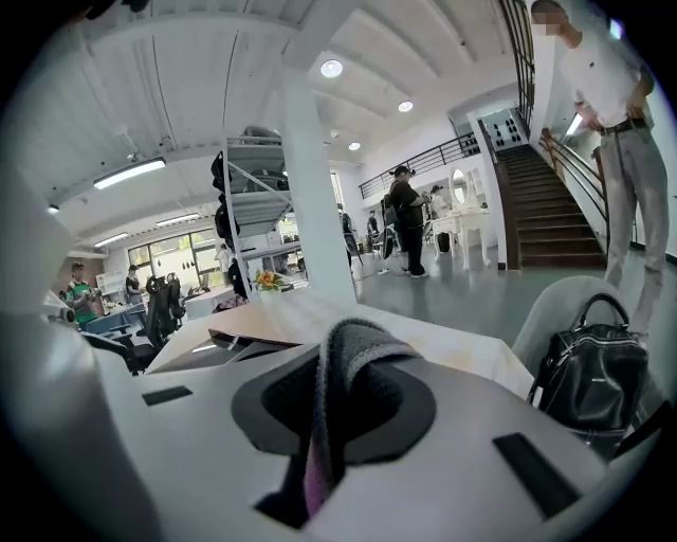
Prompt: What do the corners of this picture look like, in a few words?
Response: Dark, from the fisheye view

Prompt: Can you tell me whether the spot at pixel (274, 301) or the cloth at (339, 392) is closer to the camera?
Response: cloth at (339, 392)

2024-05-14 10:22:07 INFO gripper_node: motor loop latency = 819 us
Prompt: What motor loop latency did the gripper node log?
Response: The gripper node logged a motor loop latency of 819 us.

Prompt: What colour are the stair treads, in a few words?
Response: Dark brown

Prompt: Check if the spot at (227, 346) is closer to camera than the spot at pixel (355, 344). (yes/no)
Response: No.

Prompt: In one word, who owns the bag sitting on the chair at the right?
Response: Unknown

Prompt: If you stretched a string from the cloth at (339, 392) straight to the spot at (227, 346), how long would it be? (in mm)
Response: 216

